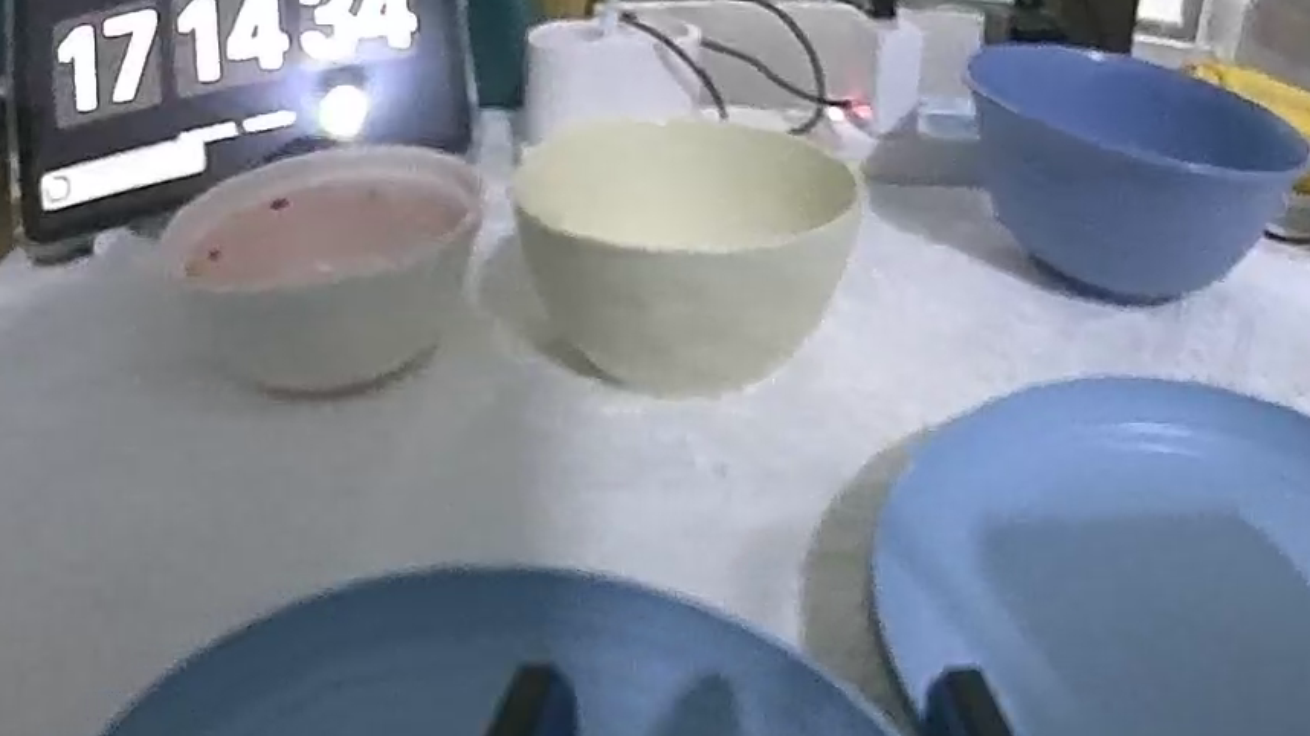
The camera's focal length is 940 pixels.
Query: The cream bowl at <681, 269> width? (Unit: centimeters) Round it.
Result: about 10 cm
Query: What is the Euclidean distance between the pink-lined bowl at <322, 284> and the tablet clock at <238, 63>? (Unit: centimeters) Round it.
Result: about 23 cm
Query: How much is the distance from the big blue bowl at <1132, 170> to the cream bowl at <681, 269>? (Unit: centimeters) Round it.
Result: about 18 cm
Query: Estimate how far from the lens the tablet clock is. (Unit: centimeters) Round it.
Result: about 39 cm
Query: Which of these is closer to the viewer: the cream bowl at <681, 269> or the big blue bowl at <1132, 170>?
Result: the cream bowl
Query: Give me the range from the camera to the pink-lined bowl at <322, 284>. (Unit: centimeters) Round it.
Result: about 25 cm
